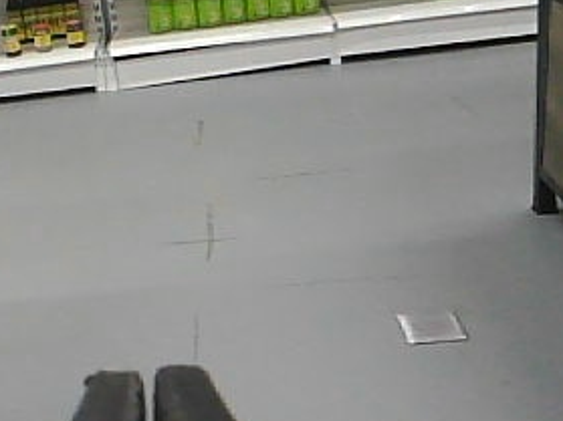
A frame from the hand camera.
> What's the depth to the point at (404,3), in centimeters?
413.4 centimeters
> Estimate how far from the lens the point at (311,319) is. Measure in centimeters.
211.8 centimeters
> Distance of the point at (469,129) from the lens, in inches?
123.4 inches
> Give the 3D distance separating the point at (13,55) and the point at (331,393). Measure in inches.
103.4 inches
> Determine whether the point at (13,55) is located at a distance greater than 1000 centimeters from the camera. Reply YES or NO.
NO
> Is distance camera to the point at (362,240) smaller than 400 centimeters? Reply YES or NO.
YES
